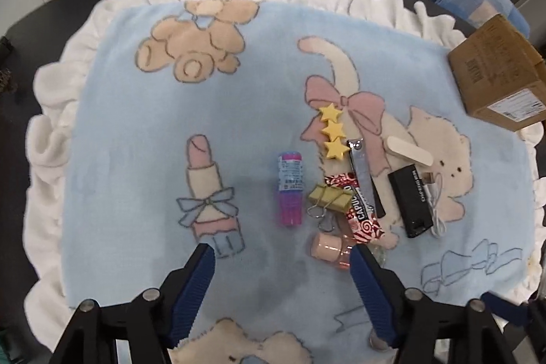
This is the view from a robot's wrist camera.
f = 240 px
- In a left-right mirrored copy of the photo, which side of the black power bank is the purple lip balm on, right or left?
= right
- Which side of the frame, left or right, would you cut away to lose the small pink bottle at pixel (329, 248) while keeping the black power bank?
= left
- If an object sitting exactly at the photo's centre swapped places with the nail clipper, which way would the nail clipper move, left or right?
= left
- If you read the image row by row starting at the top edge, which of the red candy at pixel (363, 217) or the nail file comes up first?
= the nail file
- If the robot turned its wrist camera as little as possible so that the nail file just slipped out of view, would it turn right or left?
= left
